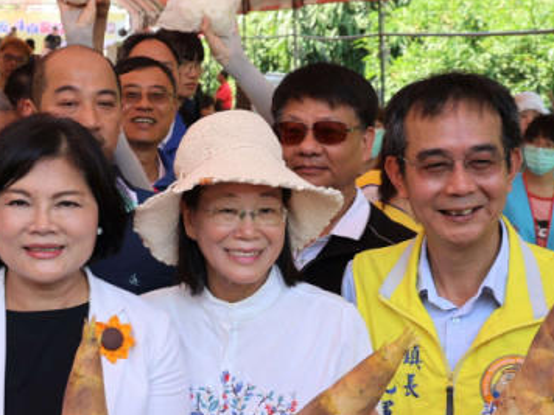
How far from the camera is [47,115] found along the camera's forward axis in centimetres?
201

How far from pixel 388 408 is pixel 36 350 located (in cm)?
70

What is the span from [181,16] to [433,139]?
1736 millimetres

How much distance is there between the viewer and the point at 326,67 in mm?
3087

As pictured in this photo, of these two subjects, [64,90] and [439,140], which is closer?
[439,140]

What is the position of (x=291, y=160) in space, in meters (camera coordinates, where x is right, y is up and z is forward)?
(0.04, 0.13, 2.96)

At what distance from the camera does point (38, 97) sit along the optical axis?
3.24 metres

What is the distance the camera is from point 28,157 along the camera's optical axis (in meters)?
1.91

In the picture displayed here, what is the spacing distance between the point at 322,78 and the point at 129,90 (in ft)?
3.04

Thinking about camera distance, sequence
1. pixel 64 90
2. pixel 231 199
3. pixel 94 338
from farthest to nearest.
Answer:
pixel 64 90 → pixel 231 199 → pixel 94 338

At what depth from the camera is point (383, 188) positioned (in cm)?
346

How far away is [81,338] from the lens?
6.20ft

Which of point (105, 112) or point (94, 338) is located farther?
point (105, 112)

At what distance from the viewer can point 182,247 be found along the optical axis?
2.20m

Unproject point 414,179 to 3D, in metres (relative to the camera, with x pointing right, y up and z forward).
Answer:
(0.27, 0.06, 2.22)

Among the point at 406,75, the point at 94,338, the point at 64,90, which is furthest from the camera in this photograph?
the point at 406,75

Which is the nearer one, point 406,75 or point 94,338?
point 94,338

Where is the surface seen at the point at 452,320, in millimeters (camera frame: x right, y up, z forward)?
(339, -224, 2186)

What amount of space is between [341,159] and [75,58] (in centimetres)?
86

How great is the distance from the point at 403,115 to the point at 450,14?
11.8m

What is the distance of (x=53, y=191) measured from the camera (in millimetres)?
1912

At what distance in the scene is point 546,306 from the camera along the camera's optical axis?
2.15 m

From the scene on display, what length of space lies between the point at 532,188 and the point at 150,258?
3.19 m
